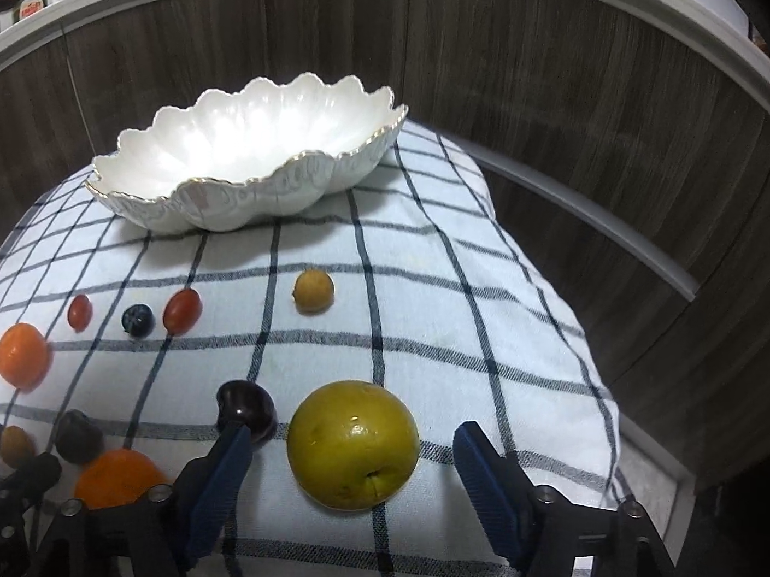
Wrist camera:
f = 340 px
Q1. Seen from the camera, does the blueberry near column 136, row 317 appear closer or farther than the green apple?
A1. farther

Q2. To reach the green apple, which vertical direction in the picture must the white scalloped bowl near column 224, row 162 travel?
A2. down

Q3. The location of the blueberry near column 136, row 317: how do I move the checked cloth near column 443, row 315 there, using the camera's left/right, up/down and forward/back? (in cm) A rough figure will do. Count right and up and forward as positive.
A3. (-18, 0, -1)

Q4. Measured from the camera, is the checked cloth near column 443, row 315 closer or farther than the white scalloped bowl near column 224, row 162?
A4. closer

